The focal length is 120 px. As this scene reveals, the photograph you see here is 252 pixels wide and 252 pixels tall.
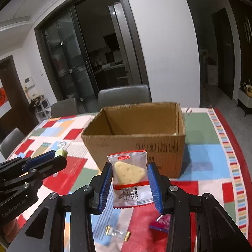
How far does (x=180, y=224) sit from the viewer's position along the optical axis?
4.2cm

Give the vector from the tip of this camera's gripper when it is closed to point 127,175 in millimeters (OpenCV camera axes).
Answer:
(-4, 5, -13)

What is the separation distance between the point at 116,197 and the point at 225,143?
1.349ft

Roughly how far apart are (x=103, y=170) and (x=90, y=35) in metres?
4.01

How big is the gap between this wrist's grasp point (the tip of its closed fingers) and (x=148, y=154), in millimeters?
120

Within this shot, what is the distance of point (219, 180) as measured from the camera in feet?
0.73

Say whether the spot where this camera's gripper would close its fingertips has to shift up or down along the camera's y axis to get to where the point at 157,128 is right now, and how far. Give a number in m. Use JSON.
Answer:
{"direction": "up", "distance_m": 0.038}

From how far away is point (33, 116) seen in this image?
1834 millimetres

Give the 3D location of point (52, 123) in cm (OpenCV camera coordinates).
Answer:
(-60.8, -2.9, 85.5)

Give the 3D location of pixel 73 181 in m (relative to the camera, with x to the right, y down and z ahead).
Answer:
(-0.181, 0.186, 0.345)

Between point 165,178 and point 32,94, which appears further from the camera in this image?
point 32,94

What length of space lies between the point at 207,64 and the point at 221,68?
1.458 ft

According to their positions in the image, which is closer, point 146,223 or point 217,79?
point 146,223

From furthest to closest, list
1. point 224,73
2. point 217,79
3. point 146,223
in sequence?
point 217,79
point 224,73
point 146,223

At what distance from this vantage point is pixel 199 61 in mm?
943

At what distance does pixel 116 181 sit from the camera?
0.369 ft

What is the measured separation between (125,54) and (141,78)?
42.7 centimetres

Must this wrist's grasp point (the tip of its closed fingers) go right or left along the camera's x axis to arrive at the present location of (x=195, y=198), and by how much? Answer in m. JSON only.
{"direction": "right", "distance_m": 0.044}

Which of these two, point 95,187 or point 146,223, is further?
point 146,223

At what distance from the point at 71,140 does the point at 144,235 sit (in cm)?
51.9

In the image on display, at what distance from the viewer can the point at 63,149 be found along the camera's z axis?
147 millimetres

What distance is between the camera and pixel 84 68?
1.49 metres

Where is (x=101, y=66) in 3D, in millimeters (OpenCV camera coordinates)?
(-732, -1773, 3214)

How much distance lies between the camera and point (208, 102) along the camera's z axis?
1428mm

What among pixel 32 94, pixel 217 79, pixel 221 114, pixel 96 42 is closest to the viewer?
pixel 221 114

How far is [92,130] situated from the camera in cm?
32.2

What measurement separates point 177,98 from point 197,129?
98.9 cm
